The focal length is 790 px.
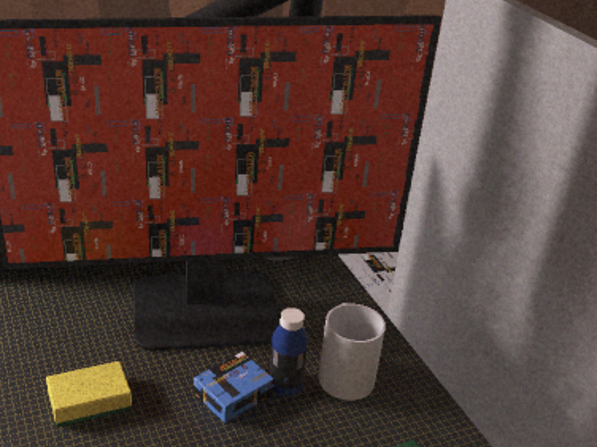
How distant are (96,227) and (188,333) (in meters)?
0.207

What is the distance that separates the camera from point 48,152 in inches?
39.38

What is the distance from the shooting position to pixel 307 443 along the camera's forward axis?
999 mm

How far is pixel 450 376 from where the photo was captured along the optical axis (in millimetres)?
1517

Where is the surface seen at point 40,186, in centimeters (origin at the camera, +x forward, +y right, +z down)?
(102.4, -34.3, -5.0)

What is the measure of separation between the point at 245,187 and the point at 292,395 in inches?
11.52

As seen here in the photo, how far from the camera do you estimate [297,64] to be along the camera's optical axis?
100.0cm

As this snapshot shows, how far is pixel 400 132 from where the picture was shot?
1.084 m

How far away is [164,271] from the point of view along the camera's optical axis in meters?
1.275

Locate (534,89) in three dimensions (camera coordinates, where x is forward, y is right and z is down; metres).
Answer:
(1.181, 0.341, -0.194)

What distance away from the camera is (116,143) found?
1.012 m

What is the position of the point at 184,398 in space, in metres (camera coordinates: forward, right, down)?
(1.044, -0.153, 0.237)

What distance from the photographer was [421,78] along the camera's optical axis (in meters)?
1.045

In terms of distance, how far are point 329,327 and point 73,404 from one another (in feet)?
1.130

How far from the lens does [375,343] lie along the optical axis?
1024mm

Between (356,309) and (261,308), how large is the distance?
0.184m
